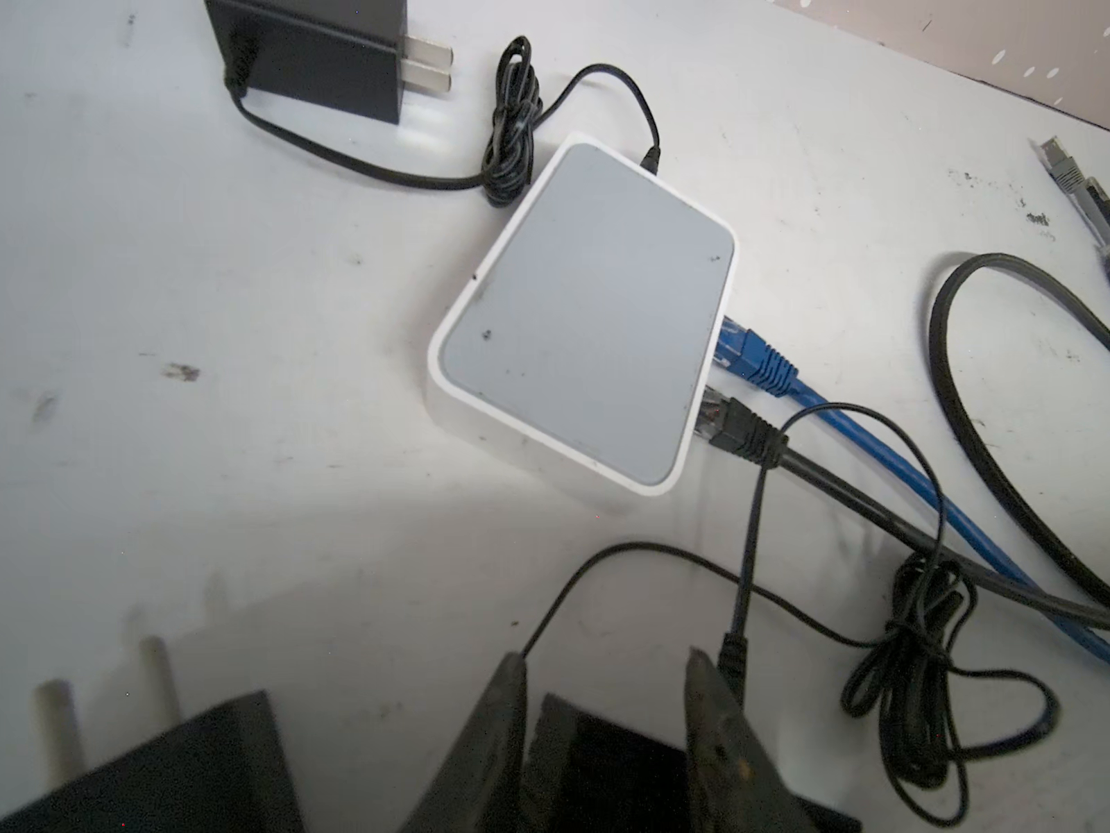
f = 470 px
Operator: Considering only width, is the white box near (588, 309) narrow enough to pass between fingers opened to 0.2 m?
Robot: yes
Operator: The black power adapter is the destination. Which way should the white box near (588, 309) be pushed: left or right?
Robot: left
Operator: In the image, to move the black power adapter to the white box near (588, 309), is the direction down or up?
Robot: down
